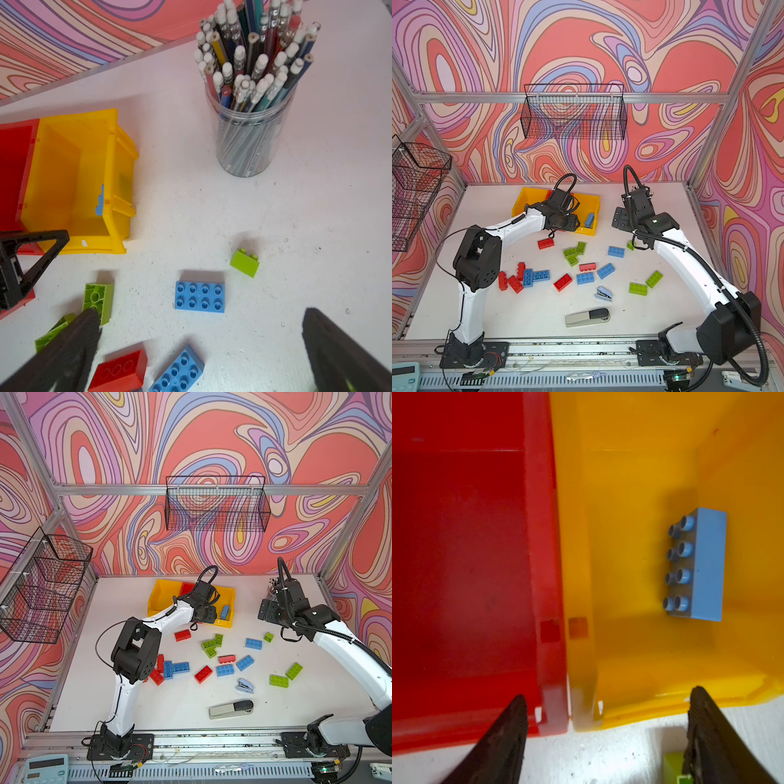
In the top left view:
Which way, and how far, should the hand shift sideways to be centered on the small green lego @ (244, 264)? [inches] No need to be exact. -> right 2 inches
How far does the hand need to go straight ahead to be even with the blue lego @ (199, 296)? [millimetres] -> 134 millimetres
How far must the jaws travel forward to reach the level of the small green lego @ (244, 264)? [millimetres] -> 141 millimetres
